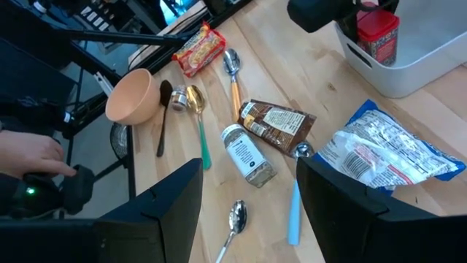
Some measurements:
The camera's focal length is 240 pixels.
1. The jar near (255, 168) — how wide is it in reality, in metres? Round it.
I'd estimate 0.04 m.
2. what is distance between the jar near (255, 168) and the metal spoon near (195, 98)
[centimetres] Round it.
Close to 24 cm.
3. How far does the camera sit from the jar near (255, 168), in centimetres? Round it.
Its depth is about 36 cm.
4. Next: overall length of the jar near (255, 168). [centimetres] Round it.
close to 11 cm
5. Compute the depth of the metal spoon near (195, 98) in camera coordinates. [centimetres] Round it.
Its depth is about 52 cm.
